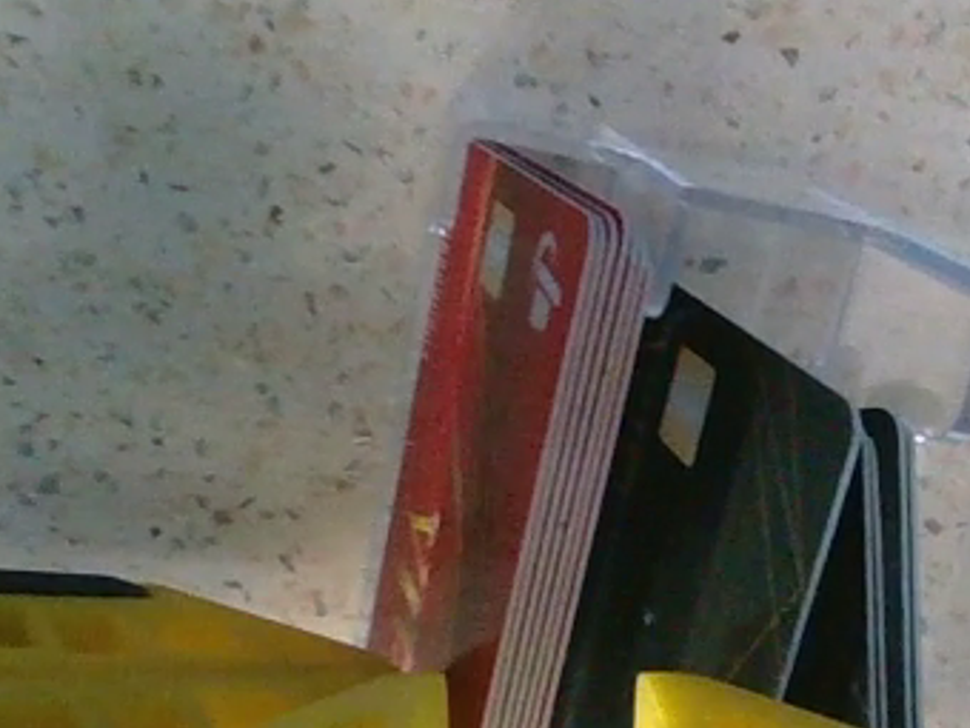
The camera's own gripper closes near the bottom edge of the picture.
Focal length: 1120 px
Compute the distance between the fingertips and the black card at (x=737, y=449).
approx. 3.2 cm
